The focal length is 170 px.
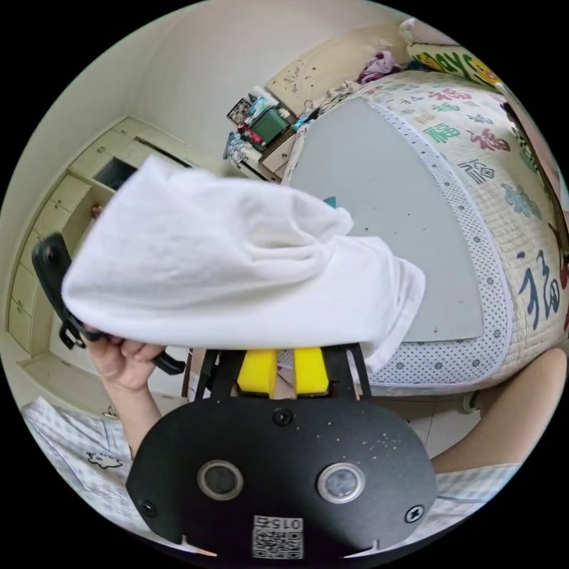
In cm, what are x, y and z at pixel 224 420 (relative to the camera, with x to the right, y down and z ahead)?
(-2.0, 4.2, 4.2)

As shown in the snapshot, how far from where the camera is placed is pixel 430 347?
19.8cm

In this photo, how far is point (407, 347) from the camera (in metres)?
0.226

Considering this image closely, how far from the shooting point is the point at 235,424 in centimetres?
4.2

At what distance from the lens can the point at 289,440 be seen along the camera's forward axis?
0.038 m

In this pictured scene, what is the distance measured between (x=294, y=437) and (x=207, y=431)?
2.8 centimetres

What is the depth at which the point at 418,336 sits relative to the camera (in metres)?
0.211

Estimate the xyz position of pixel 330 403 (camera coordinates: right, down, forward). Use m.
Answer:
(0.015, 0.038, 0.048)

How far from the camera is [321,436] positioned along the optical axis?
0.039 metres

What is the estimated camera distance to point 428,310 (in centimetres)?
20.8

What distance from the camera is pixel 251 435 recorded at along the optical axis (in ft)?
0.127

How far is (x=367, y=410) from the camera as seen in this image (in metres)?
0.045

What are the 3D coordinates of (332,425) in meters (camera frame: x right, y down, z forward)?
(0.015, 0.042, 0.042)
